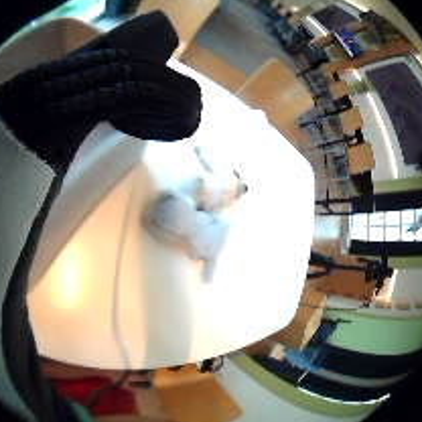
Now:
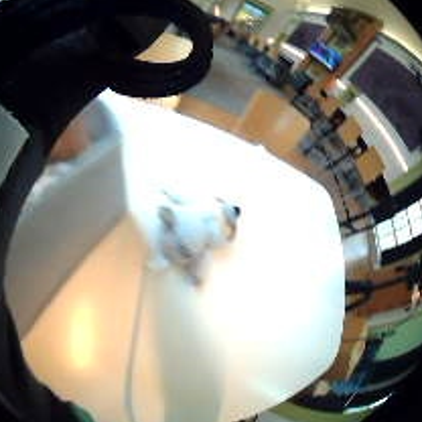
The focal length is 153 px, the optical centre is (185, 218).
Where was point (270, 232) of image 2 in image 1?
[256, 195]
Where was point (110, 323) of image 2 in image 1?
[121, 259]
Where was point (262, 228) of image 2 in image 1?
[250, 190]
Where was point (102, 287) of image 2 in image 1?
[115, 228]
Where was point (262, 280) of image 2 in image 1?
[243, 234]
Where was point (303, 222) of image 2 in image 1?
[286, 192]
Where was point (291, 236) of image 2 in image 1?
[272, 202]
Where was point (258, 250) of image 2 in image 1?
[243, 208]
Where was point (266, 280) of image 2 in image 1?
[246, 234]
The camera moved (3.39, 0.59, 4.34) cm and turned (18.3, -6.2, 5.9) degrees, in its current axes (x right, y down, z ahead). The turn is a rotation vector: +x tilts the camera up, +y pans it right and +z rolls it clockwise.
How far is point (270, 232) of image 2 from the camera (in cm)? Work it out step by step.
Match in image 1: (256, 195)
Lens distortion: too large to triangulate
Depth ≈ 32.7 cm
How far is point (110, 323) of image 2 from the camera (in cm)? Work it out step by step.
Match in image 1: (121, 259)
Lens distortion: too large to triangulate
Depth ≈ 17.3 cm
